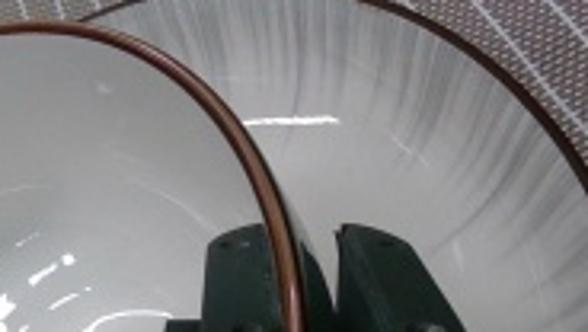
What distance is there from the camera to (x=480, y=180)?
133 mm

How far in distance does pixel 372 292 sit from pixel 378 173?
0.223 ft

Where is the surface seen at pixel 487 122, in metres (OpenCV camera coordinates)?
(0.035, -0.007, 0.130)

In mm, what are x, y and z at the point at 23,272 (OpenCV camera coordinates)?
(-69, 27, 172)

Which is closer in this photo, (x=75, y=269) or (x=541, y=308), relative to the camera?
(x=541, y=308)

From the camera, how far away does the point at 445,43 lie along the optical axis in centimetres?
13.5

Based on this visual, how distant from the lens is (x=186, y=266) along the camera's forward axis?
0.16 m

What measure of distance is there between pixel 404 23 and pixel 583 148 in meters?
0.05

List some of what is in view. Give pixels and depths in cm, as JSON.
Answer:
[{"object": "plate", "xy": [532, 180], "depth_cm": 12.2}]

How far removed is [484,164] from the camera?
0.13 m

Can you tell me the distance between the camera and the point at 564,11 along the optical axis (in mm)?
168

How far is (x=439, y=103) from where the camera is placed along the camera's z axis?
0.459 feet

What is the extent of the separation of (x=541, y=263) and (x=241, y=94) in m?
0.08

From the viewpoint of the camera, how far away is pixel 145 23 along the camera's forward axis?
0.17 meters

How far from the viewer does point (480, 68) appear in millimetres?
129

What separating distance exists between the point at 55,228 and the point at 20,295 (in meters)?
0.02
